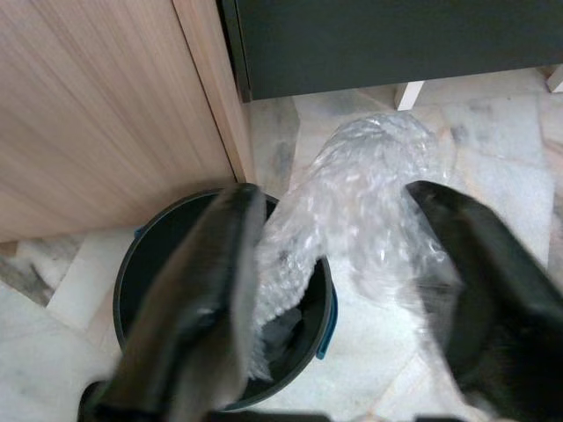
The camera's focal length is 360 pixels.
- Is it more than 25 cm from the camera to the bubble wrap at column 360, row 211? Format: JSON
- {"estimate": false}
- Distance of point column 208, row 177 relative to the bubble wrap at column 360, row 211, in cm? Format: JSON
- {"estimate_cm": 46.9}
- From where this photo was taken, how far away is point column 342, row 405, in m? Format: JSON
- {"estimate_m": 0.641}
